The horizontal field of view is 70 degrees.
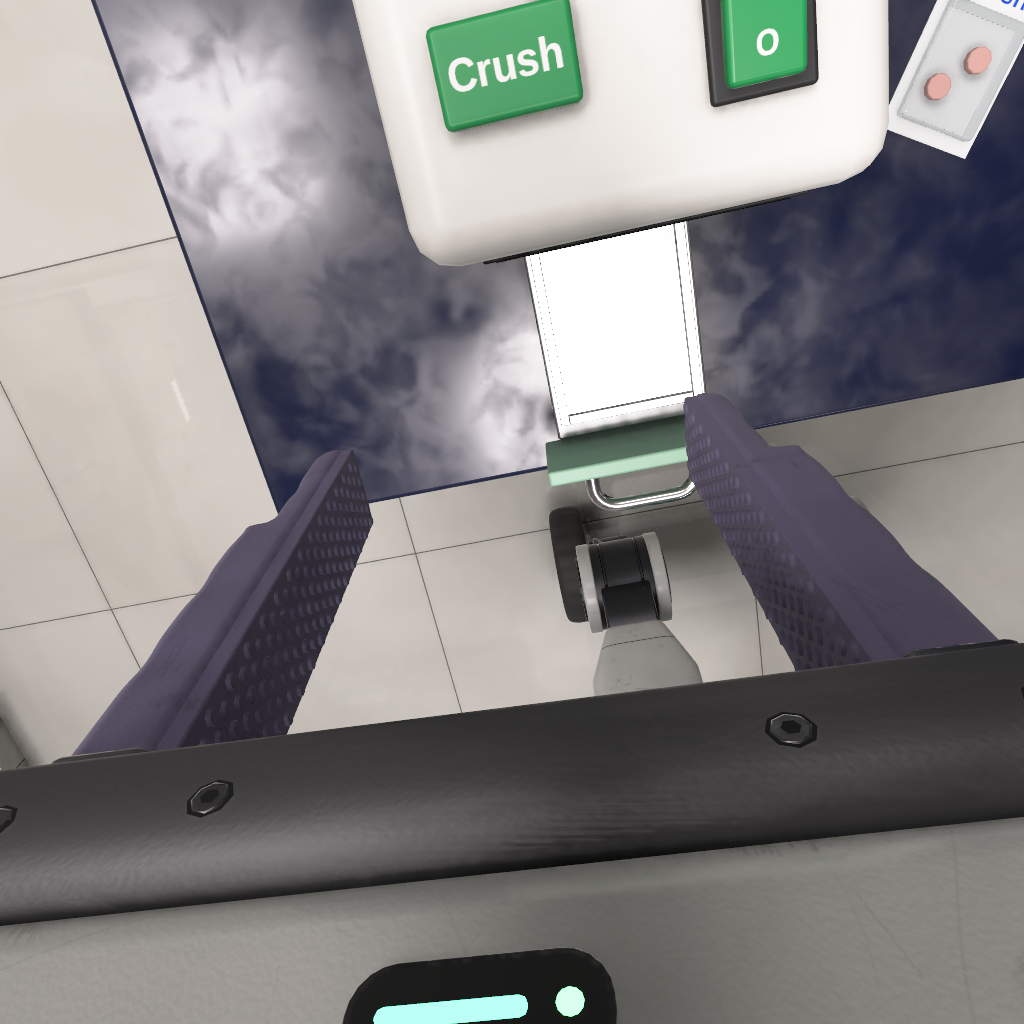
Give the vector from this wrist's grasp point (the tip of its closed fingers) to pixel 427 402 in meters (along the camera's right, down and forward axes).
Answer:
(-0.054, -0.052, 0.230)

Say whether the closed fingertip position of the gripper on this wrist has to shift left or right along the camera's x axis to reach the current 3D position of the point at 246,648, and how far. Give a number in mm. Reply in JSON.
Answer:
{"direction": "left", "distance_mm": 48}

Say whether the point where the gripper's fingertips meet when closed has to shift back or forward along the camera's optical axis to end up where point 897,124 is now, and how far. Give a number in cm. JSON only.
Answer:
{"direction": "forward", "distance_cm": 16.7}

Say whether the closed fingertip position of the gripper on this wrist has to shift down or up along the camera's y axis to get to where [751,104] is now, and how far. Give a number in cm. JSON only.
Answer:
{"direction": "up", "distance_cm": 10.2}

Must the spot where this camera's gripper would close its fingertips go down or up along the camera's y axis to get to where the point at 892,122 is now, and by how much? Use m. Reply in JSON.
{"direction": "up", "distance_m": 0.187}

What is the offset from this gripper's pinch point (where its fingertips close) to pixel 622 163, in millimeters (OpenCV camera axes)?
(30, -88, 6)

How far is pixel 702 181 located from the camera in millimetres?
216

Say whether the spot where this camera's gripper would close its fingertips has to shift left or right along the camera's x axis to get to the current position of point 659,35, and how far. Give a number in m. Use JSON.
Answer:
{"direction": "right", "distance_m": 0.038}

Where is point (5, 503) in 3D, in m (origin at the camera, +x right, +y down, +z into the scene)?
(-0.975, -0.016, 1.396)

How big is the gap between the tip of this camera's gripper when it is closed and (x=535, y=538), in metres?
1.205

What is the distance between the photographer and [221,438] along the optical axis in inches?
52.72

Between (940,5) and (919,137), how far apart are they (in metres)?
0.058

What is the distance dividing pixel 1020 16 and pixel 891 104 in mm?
67

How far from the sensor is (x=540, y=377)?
0.430 m

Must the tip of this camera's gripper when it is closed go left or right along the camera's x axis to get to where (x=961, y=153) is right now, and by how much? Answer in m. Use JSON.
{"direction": "right", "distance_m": 0.232}

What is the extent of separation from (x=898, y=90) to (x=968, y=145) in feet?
0.159

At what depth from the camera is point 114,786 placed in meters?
0.078

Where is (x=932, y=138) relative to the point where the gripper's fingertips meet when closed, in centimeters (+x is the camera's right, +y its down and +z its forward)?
(21.6, -18.0, 17.0)

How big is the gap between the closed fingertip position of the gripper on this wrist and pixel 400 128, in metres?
0.105

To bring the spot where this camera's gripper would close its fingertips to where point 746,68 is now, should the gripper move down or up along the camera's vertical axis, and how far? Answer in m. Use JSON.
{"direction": "up", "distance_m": 0.107}
